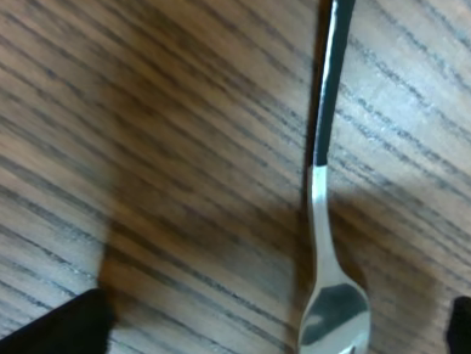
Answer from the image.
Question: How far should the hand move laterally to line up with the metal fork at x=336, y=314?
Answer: 1.5 centimetres to the right to line up with the metal fork at x=336, y=314.

